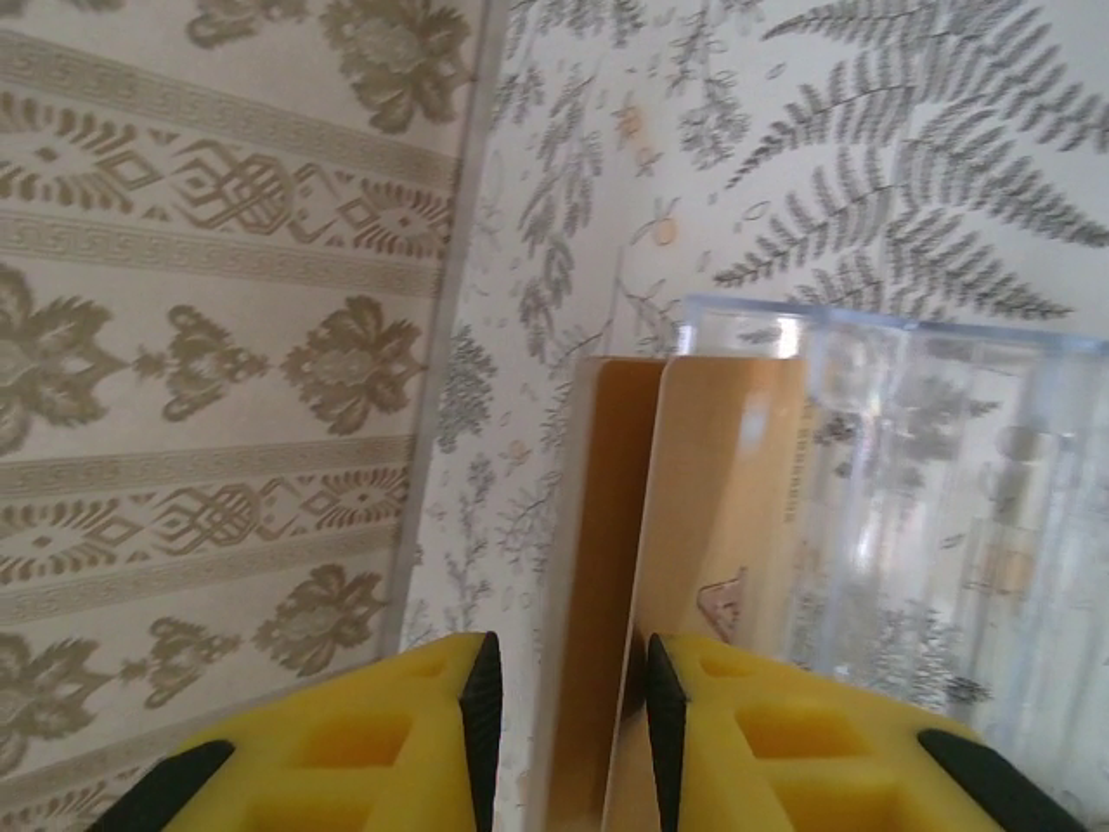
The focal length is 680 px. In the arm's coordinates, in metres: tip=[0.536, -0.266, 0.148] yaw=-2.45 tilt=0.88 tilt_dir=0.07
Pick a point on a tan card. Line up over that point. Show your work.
Tan card: at (711, 520)
Going straight down, the gripper lands at: (596, 655)
Offset right in the image ≈ 0.008 m
Offset up in the image ≈ 0.018 m
Image right, in the arm's axes = (cos(yaw), sin(yaw)) = (cos(-2.45), sin(-2.45)) = (-0.770, -0.638)
Image up, in the arm's axes = (-sin(yaw), cos(yaw)) = (0.638, -0.770)
Move = offset right × image right + offset up × image up = 0.008 × (-0.770, -0.638) + 0.018 × (0.638, -0.770) = (0.005, -0.019) m
New position = tip + move = (0.536, -0.266) + (0.005, -0.019) = (0.541, -0.285) m
Length of the move = √(0.005² + (-0.019)²) = 0.01965 m
Already lined up (within 0.02 m)? 0.01965 < 0.02, so yes
